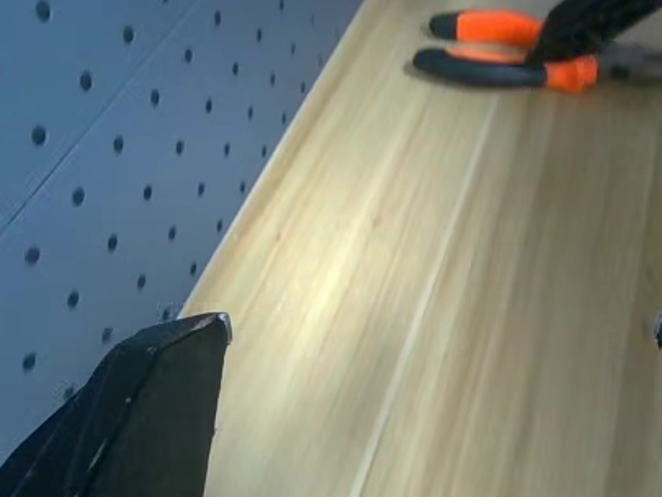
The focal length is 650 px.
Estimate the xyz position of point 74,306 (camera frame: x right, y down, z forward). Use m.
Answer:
(-0.088, 0.020, 0.229)

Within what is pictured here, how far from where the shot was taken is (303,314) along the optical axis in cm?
28.1

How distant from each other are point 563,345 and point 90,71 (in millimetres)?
198

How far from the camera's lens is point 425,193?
30.8cm

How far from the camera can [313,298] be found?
0.285 meters

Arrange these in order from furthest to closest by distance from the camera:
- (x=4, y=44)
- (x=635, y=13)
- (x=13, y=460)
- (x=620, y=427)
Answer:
(x=635, y=13) → (x=620, y=427) → (x=4, y=44) → (x=13, y=460)

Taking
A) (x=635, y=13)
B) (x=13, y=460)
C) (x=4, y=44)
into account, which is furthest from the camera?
(x=635, y=13)

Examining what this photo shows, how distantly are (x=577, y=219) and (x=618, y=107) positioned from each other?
79mm

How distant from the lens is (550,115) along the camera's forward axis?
326mm

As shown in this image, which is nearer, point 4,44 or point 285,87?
point 4,44

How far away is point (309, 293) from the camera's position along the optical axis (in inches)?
11.29

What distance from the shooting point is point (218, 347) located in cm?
10.4

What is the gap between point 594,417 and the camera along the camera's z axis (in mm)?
233

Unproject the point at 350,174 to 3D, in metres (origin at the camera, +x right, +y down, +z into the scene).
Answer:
(0.010, -0.037, 0.324)

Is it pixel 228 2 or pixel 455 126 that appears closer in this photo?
pixel 228 2

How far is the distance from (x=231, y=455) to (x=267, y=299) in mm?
70

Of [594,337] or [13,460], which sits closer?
[13,460]

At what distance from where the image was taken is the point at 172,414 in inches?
3.21

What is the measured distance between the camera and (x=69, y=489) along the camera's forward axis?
0.063m

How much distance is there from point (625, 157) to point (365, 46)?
16.1 cm

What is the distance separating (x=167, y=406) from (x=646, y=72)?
31.9 centimetres

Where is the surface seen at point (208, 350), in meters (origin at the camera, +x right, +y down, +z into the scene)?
(-0.018, 0.015, 0.098)

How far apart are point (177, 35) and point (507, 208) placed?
0.519 ft
